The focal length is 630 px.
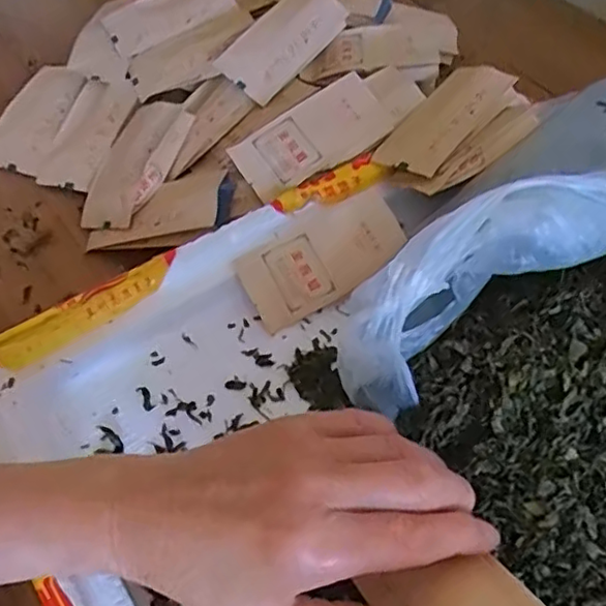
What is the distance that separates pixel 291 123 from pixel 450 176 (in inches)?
4.56

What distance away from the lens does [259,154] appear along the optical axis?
0.435m

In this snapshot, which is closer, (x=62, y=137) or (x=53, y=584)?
(x=53, y=584)

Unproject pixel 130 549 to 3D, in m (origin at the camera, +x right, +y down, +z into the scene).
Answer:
(-0.067, 0.095, 0.242)

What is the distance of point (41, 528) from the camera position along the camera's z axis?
0.814 ft

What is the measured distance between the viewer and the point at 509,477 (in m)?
0.307

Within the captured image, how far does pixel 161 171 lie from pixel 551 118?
277mm

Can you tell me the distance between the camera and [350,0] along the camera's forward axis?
1.670 feet

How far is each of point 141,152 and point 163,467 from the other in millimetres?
267

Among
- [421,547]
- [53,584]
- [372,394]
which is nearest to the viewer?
[421,547]

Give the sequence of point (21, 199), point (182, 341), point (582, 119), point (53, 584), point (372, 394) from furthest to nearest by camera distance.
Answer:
point (21, 199) > point (582, 119) > point (182, 341) > point (372, 394) > point (53, 584)

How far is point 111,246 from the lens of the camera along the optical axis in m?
0.438

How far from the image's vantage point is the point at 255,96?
1.579 feet

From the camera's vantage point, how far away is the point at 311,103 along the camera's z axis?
0.440 meters

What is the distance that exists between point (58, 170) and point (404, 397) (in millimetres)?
320

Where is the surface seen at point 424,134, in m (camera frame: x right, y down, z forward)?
(0.084, -0.116, 0.430)

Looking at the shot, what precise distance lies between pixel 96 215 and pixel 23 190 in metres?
0.068

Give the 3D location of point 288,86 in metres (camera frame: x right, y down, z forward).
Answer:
(-0.012, -0.167, 0.481)

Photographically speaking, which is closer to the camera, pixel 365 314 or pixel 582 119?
pixel 365 314

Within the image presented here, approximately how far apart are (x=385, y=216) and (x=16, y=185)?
0.281 metres

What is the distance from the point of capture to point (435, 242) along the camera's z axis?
0.312 m

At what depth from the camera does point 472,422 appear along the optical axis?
324 mm

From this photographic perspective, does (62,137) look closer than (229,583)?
No
